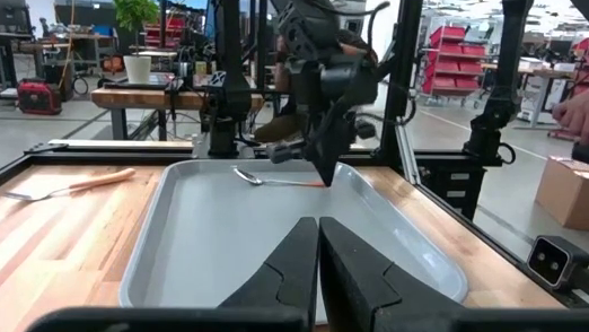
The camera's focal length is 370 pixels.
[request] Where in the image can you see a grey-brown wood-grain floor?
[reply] Not in frame.
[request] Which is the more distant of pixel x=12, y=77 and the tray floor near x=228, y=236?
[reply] Pixel x=12, y=77.
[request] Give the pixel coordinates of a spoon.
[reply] x=249, y=177
